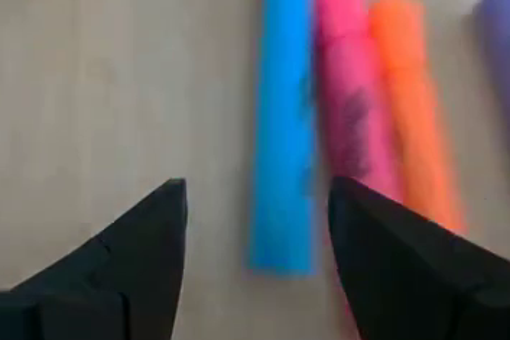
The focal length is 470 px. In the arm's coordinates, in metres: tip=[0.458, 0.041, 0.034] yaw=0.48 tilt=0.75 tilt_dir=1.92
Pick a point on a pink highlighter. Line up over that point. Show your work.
Pink highlighter: pixel (353, 99)
Spot straight below the gripper: (230, 216)
Error right in the picture ≈ 0.035 m
Error up in the picture ≈ 0.033 m
Picture right, in the arm's axes = (cos(yaw), sin(yaw)) = (cos(0.48), sin(0.48)) = (0.887, 0.462)
Picture up, in the arm's axes = (-sin(yaw), cos(yaw)) = (-0.462, 0.887)
Move = error right * picture right + error up * picture up = 0.035 * (0.887, 0.462) + 0.033 * (-0.462, 0.887) = (0.016, 0.045) m
Goal = tip + move = (0.458, 0.041) + (0.016, 0.045) = (0.474, 0.086) m
Distance to move = sqrt(0.016^2 + 0.045^2) = 0.048 m
Lined up before moving (within 0.02 m)? 0.048 >= 0.02, so no
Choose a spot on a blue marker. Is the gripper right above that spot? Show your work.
Blue marker: pixel (285, 139)
Spot straight below the gripper: (230, 216)
Error right in the picture ≈ 0.013 m
Error up in the picture ≈ 0.018 m
Picture right, in the arm's axes = (cos(yaw), sin(yaw)) = (cos(0.48), sin(0.48)) = (0.887, 0.462)
Picture up, in the arm's axes = (-sin(yaw), cos(yaw)) = (-0.462, 0.887)
Move = error right * picture right + error up * picture up = 0.013 * (0.887, 0.462) + 0.018 * (-0.462, 0.887) = (0.003, 0.022) m
Goal = tip + move = (0.458, 0.041) + (0.003, 0.022) = (0.461, 0.063) m
Distance to move = sqrt(0.003^2 + 0.022^2) = 0.022 m
Lined up (within 0.02 m)? 0.022 >= 0.02, so no
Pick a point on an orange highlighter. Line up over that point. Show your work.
Orange highlighter: pixel (398, 12)
Spot straight below the gripper: (230, 216)
Error right in the picture ≈ 0.054 m
Error up in the picture ≈ 0.065 m
Picture right, in the arm's axes = (cos(yaw), sin(yaw)) = (cos(0.48), sin(0.48)) = (0.887, 0.462)
Picture up, in the arm's axes = (-sin(yaw), cos(yaw)) = (-0.462, 0.887)
Move = error right * picture right + error up * picture up = 0.054 * (0.887, 0.462) + 0.065 * (-0.462, 0.887) = (0.018, 0.083) m
Goal = tip + move = (0.458, 0.041) + (0.018, 0.083) = (0.476, 0.124) m
Distance to move = sqrt(0.018^2 + 0.083^2) = 0.085 m
Lined up before moving (within 0.02 m)? 0.085 >= 0.02, so no
